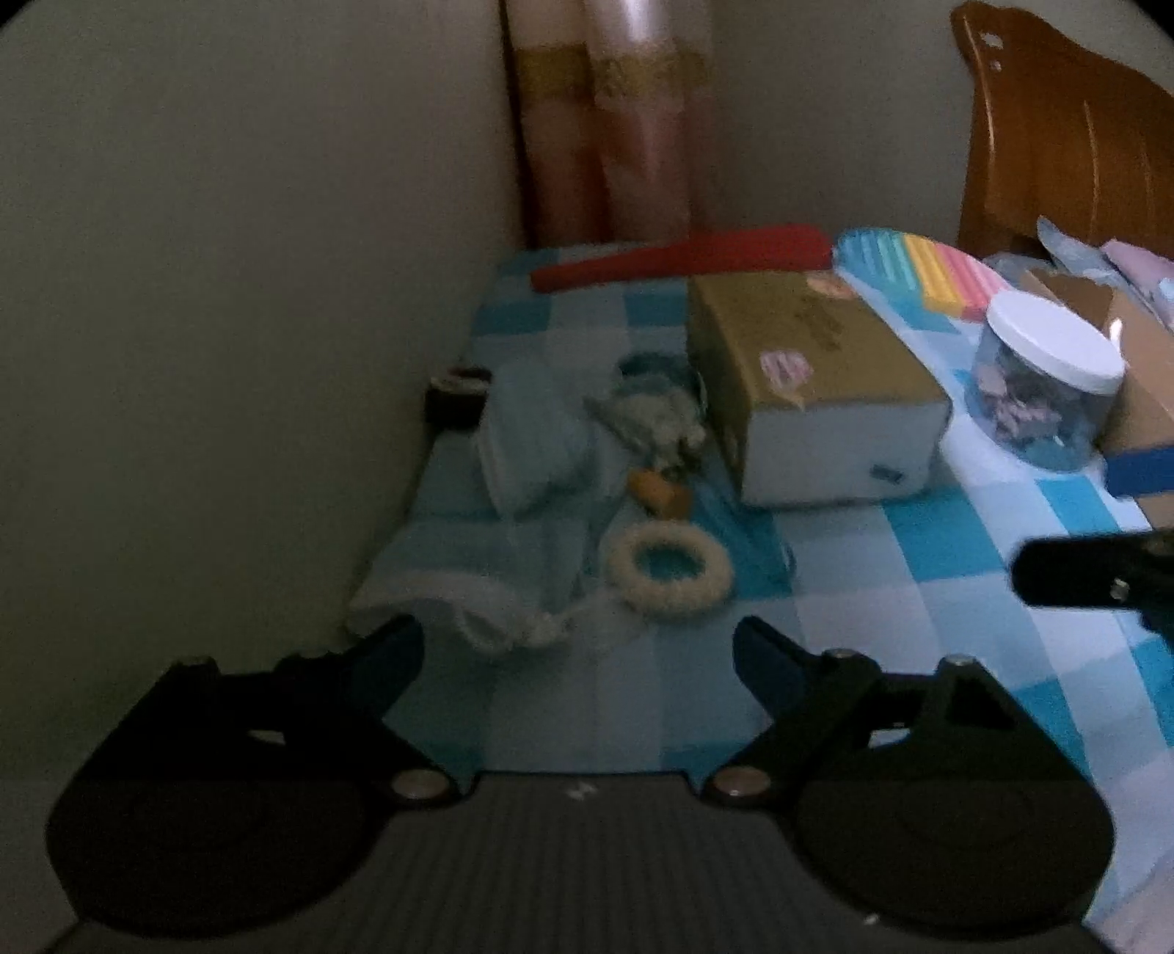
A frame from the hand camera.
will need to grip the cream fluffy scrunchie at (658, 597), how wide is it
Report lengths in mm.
46 mm
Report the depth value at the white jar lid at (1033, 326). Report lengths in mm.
212 mm
